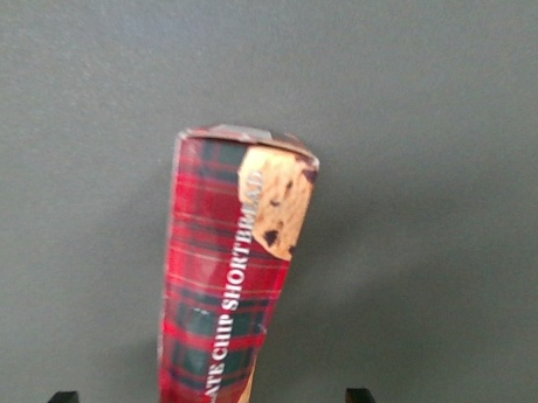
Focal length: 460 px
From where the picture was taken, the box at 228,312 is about 0.133 m away.
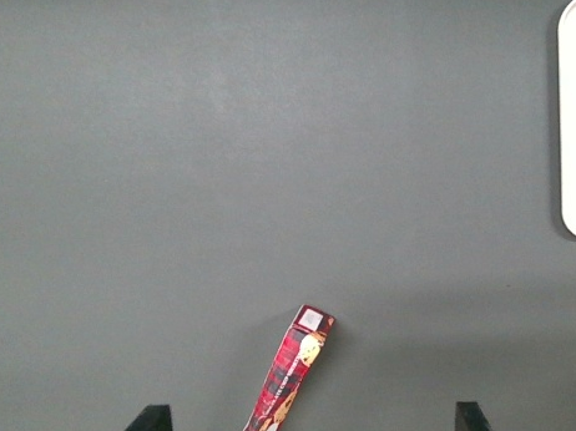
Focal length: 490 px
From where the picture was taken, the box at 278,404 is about 0.533 m away.
